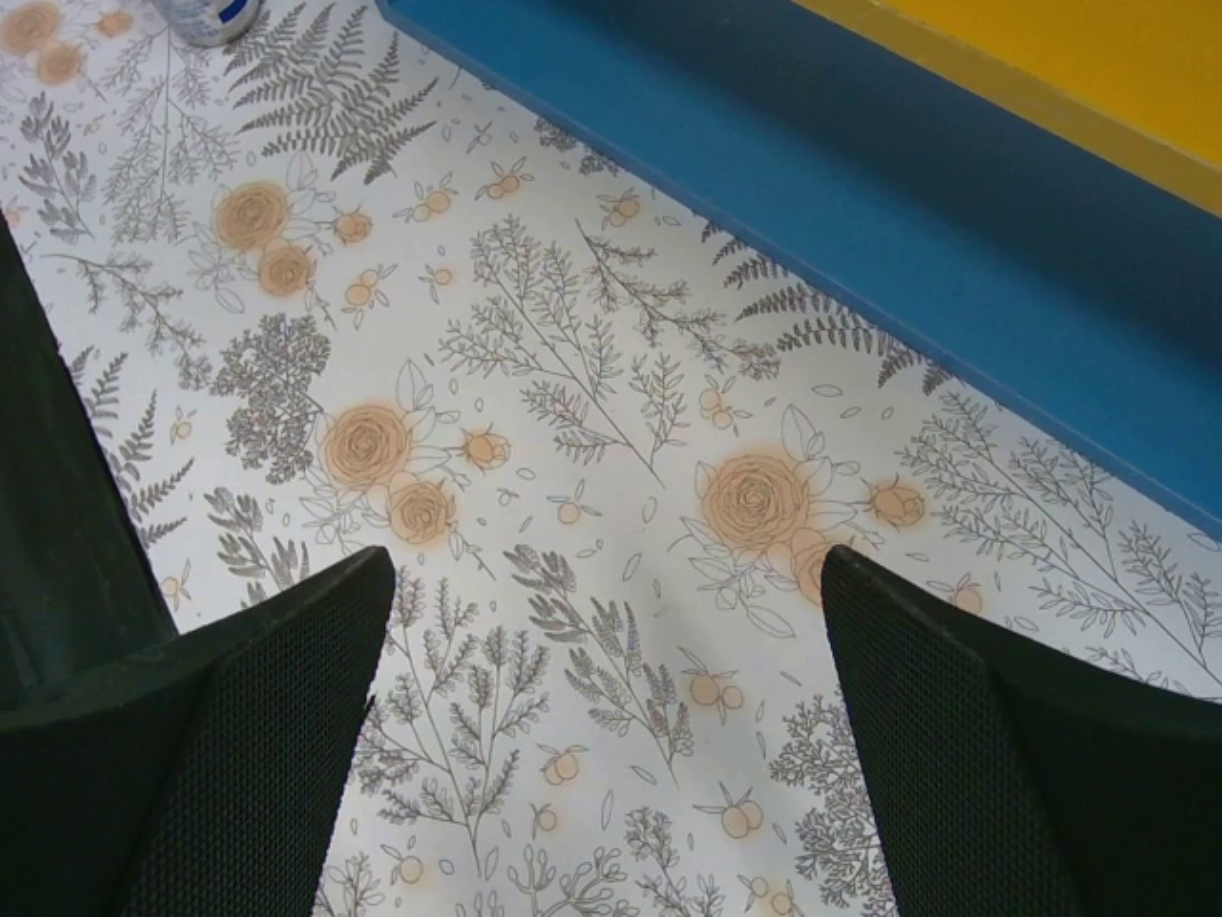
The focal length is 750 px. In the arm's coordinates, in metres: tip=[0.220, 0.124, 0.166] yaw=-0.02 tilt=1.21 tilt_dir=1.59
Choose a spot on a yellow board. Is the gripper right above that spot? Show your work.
Yellow board: pixel (1114, 75)
Spot straight below the gripper: (649, 643)
Gap right in the image ≈ 0.124 m
Gap up in the image ≈ 0.121 m
Image right, in the arm's axes = (cos(yaw), sin(yaw)) = (cos(-0.02), sin(-0.02)) = (1.000, -0.020)
Image up, in the arm's axes = (-sin(yaw), cos(yaw)) = (0.020, 1.000)
Move = gap right · image right + gap up · image up = 0.124 · (1.000, -0.020) + 0.121 · (0.020, 1.000) = (0.126, 0.119) m
Target = tip + move = (0.220, 0.124) + (0.126, 0.119) = (0.346, 0.243) m
Length of the move = √(0.126² + 0.119²) = 0.173 m
Lined up (within 0.02 m)? 0.173 ≥ 0.02, so no
